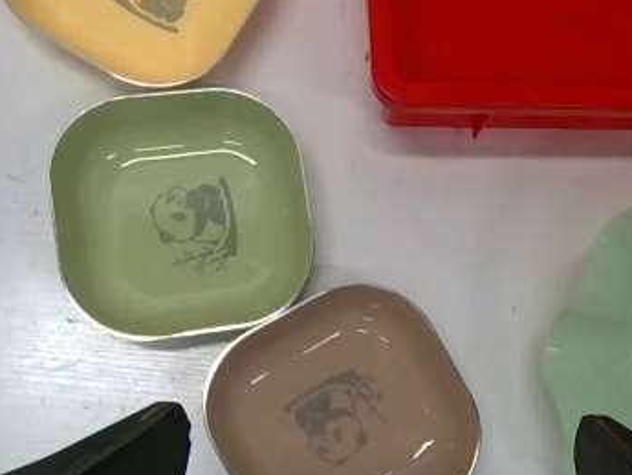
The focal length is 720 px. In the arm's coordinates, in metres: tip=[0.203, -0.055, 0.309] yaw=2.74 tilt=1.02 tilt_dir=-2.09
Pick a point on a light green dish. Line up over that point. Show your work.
Light green dish: pixel (180, 206)
Where the gripper would land: (308, 431)
Offset right in the image: about -0.082 m
Offset up in the image: about 0.137 m
Image right, in the arm's axes = (cos(yaw), sin(yaw)) = (cos(2.74), sin(2.74)) = (-0.920, 0.391)
Image up, in the arm's axes = (-sin(yaw), cos(yaw)) = (-0.391, -0.920)
Move = offset right * image right + offset up * image up = -0.082 * (-0.920, 0.391) + 0.137 * (-0.391, -0.920) = (0.022, -0.158) m
Target = tip + move = (0.203, -0.055) + (0.022, -0.158) = (0.225, -0.213) m
Length of the move = sqrt(0.022^2 + (-0.158)^2) = 0.160 m
Lined up already (within 0.02 m)? 0.160 >= 0.02, so no
